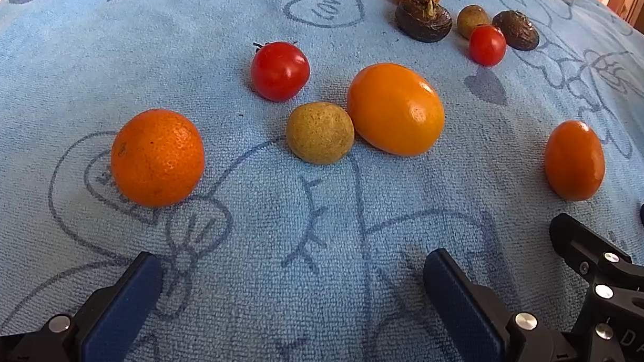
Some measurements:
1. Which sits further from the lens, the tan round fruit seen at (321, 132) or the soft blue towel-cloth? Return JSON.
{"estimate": "tan round fruit"}
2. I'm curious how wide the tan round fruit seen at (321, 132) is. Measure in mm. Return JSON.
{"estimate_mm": 27}
